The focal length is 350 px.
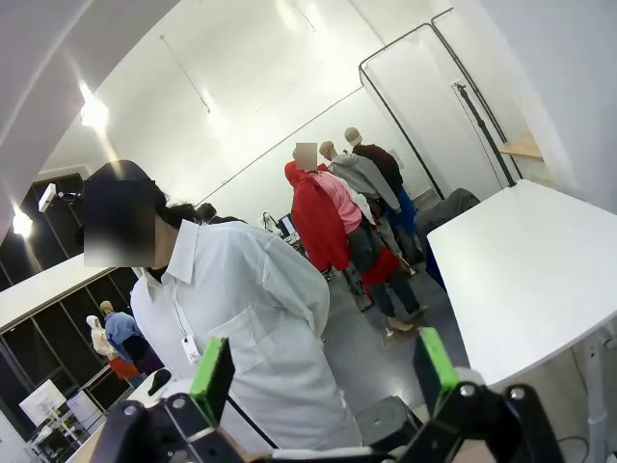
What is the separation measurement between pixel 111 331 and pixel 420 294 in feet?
12.140

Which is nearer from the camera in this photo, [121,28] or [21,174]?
[121,28]

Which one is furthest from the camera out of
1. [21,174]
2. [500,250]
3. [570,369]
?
[21,174]

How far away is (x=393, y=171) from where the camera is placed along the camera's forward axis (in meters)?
3.201

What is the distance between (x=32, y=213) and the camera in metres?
5.433

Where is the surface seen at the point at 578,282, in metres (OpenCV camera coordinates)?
(0.636, 0.098, 0.641)

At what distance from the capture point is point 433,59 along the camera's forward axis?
3.069m

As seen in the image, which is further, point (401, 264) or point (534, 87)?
point (401, 264)

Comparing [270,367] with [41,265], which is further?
[41,265]

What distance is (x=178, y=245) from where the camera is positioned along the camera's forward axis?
0.737 metres

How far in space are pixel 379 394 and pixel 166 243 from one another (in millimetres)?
1831

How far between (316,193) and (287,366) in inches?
68.47

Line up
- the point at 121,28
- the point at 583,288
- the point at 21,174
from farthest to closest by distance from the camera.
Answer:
the point at 21,174, the point at 121,28, the point at 583,288

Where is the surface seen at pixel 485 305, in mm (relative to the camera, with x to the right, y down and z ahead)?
(471, 173, 837)

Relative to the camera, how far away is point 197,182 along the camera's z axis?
5247 millimetres

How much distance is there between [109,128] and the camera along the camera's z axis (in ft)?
17.459

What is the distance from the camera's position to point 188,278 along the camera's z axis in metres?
0.722

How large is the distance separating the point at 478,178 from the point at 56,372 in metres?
7.309

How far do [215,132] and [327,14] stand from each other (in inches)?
93.46

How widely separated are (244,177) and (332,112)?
159.3 centimetres

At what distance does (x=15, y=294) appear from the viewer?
467.1cm

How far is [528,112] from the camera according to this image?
1218 mm

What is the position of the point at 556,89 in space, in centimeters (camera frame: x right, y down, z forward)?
(94.4, -57.5, 99.6)
